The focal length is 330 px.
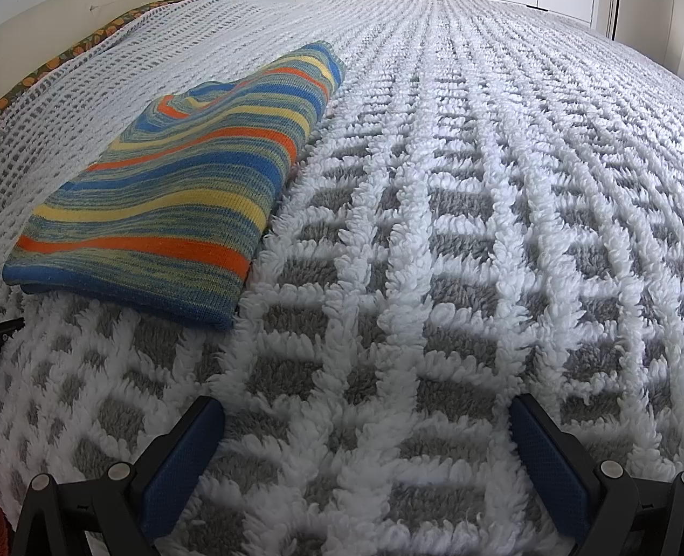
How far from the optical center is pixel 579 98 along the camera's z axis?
0.824 feet

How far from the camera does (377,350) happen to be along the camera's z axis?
0.12 m

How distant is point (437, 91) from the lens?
27.2cm

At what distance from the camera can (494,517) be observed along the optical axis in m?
0.08

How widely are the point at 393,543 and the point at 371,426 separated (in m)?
0.04

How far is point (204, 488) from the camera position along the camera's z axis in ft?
0.31

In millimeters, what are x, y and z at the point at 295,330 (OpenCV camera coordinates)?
(-19, 21, 133)

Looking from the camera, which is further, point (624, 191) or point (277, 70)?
point (277, 70)

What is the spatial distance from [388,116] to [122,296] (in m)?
0.22

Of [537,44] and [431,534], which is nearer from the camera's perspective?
[431,534]

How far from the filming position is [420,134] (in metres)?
0.22

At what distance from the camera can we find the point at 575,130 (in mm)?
214

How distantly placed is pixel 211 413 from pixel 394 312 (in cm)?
8.1

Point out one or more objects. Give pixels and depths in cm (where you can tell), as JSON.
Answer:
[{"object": "blanket", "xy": [464, 202], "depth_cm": 16.7}, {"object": "cream headboard", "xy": [34, 14]}]

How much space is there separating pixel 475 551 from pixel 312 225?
0.16 metres

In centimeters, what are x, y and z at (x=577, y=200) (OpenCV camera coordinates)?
(13.8, -4.9, 15.7)

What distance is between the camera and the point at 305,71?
24.5cm

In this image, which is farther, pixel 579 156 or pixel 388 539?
pixel 579 156
